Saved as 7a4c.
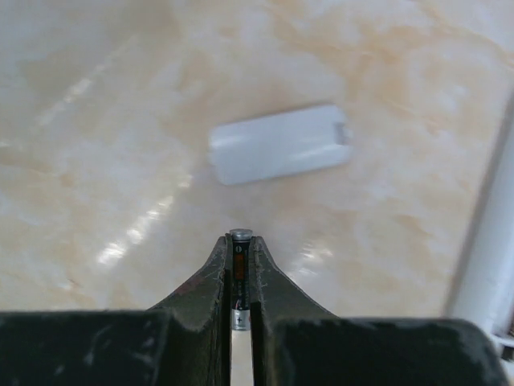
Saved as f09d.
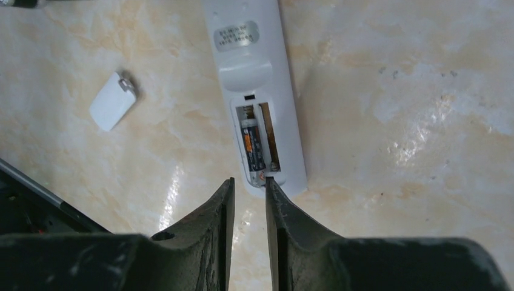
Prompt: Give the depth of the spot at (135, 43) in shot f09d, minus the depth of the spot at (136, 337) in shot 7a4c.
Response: 16.2 cm

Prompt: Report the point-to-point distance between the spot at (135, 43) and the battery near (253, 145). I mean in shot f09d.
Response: 12.0 cm

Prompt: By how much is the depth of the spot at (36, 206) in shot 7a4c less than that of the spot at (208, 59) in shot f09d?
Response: 2.4 cm

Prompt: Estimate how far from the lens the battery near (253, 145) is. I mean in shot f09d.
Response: 16.9 cm

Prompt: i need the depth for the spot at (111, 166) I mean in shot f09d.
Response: 24.9 cm

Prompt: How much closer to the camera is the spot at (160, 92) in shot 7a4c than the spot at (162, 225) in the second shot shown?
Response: 10.0 cm

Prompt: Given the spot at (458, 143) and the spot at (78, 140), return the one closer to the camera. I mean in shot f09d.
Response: The spot at (458, 143)

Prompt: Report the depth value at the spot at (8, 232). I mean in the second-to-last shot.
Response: 15.5 cm

